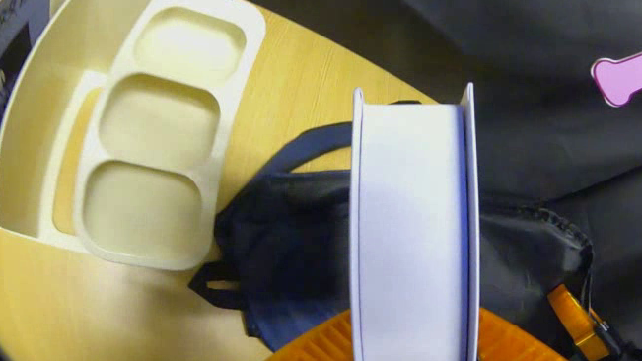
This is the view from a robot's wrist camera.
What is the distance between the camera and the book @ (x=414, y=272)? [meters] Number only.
0.093
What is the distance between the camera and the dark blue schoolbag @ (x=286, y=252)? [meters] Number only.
0.358
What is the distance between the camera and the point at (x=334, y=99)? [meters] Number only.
0.490
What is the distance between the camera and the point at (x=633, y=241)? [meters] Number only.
0.478
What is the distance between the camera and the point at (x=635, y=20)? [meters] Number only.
0.226
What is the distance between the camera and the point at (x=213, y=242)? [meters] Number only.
0.315
